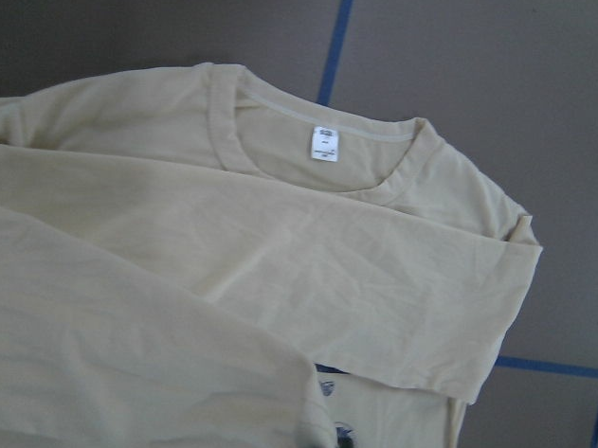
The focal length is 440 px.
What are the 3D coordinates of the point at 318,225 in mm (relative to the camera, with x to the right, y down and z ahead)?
(15, 1, 334)

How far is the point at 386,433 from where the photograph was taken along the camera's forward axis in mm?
367

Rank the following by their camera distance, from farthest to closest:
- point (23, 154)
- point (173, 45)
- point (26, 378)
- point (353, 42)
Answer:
point (353, 42), point (173, 45), point (23, 154), point (26, 378)

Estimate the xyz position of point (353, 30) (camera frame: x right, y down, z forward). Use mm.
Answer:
(43, -151, 344)

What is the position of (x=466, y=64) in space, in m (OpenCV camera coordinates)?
(0.146, -0.139, 0.385)

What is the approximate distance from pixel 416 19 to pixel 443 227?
6.88 inches

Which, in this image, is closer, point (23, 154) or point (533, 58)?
point (23, 154)

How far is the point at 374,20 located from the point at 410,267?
0.201 meters

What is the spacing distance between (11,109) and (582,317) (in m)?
0.524

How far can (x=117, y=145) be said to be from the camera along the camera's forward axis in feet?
0.928

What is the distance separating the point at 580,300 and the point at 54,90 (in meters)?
0.498

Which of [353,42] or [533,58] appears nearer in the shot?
[353,42]

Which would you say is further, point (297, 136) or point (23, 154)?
point (297, 136)

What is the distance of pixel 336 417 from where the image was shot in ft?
1.149

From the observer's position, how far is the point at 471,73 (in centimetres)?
38.7

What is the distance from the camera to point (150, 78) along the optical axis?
28.7cm

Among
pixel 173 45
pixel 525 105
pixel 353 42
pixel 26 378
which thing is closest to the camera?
pixel 26 378

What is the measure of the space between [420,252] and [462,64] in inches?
6.59

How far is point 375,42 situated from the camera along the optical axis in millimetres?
352

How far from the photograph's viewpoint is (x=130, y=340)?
0.822ft

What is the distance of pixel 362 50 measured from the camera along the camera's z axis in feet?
1.141

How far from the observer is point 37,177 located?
263 mm

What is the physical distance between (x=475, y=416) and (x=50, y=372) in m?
0.353
